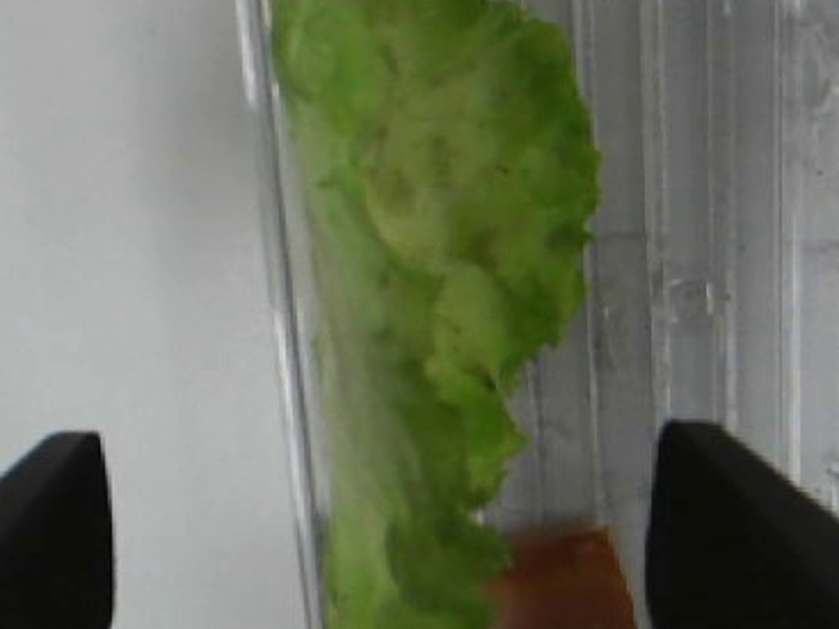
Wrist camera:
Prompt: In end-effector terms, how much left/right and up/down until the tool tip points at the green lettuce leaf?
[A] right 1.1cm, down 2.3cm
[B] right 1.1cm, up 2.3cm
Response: [B] right 1.1cm, up 2.3cm

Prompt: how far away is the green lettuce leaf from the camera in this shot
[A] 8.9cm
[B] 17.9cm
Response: [B] 17.9cm

